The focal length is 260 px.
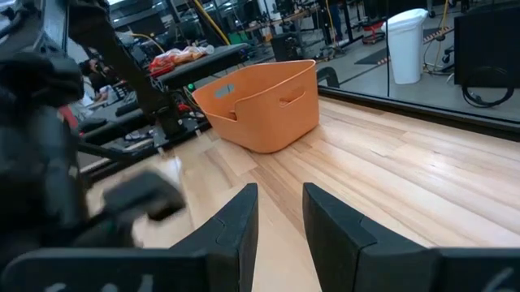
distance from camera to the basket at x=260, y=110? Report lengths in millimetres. 444
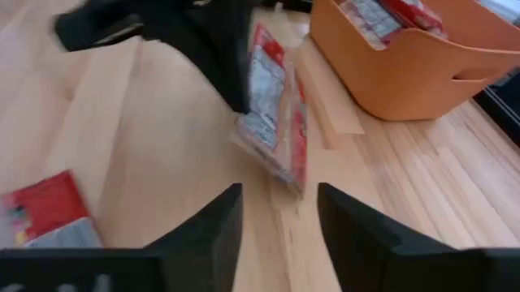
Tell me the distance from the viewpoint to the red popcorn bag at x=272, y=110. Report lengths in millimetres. 209
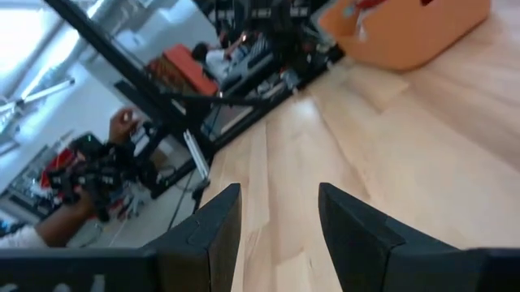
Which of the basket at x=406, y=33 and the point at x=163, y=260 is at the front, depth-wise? point at x=163, y=260
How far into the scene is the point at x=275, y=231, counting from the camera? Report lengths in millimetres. 352
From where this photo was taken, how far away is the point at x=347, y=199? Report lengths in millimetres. 88
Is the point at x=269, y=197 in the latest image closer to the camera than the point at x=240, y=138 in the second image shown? No
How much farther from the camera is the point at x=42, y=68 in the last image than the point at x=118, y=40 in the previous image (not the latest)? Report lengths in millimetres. 3359
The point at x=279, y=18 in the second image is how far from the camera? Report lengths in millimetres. 476
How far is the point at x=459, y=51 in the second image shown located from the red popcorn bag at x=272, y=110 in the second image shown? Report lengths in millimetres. 200
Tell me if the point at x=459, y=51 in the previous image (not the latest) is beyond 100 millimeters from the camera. Yes
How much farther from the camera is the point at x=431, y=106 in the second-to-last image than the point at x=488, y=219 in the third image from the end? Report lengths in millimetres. 81
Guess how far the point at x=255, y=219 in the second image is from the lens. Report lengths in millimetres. 224
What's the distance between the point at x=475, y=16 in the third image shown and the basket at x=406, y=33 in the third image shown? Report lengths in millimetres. 96
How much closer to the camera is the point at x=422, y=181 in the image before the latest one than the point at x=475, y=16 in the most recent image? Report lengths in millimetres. 66
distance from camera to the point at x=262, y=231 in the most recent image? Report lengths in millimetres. 369
